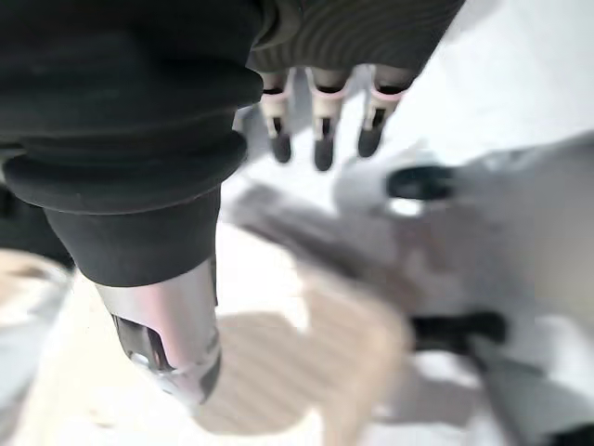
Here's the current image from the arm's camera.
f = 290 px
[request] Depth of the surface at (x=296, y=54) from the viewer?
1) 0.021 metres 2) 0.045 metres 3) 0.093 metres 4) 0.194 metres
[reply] 3)
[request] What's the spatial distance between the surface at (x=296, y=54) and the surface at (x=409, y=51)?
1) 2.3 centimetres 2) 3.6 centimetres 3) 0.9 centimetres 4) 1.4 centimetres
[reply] 2)
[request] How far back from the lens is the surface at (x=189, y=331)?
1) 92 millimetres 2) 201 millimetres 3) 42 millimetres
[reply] 1)
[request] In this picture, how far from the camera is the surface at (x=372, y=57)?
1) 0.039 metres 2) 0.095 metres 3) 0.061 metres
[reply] 2)
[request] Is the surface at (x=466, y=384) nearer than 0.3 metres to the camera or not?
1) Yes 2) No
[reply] 2)
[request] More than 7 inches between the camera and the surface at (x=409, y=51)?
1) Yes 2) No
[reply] 2)
